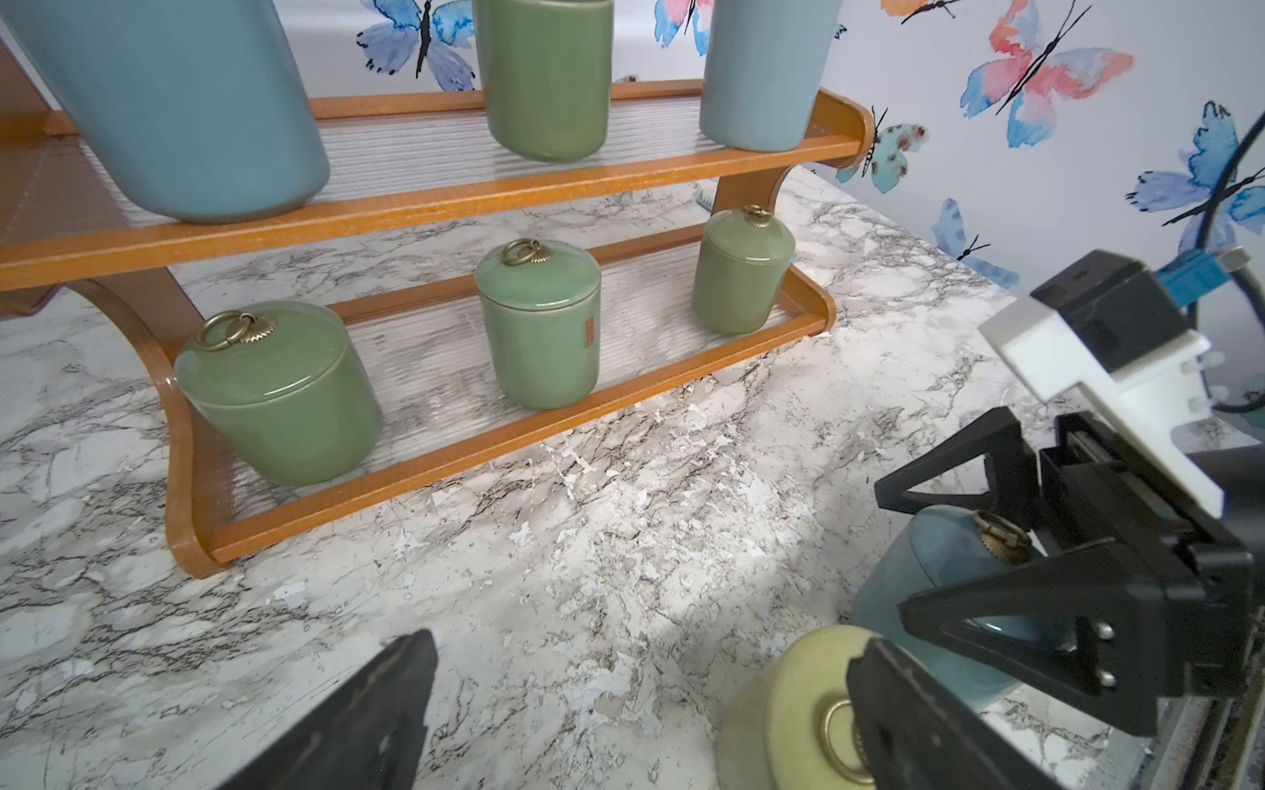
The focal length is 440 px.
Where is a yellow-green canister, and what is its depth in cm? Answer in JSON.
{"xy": [748, 242], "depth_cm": 34.9}
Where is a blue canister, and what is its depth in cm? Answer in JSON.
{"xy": [771, 39], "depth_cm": 26.8}
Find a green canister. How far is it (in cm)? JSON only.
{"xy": [270, 371], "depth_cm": 21.8}
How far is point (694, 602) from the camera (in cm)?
26.9
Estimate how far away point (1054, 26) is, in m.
0.489
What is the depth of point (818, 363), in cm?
42.0
